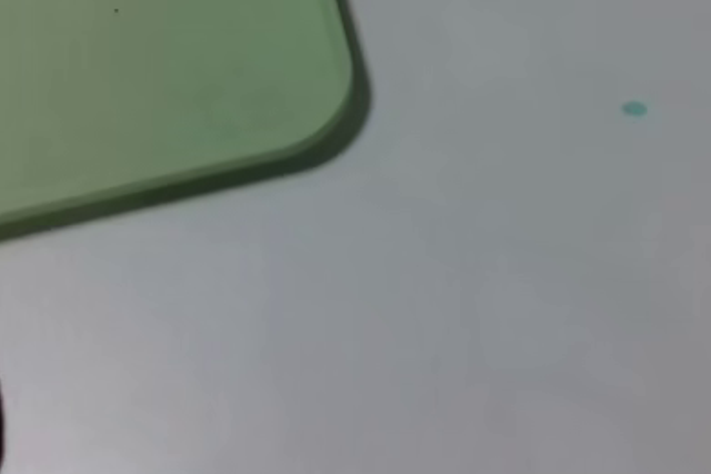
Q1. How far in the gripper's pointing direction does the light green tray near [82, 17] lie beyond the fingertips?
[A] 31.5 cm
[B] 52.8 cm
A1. A

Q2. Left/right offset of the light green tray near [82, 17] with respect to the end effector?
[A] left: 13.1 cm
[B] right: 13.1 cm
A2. A

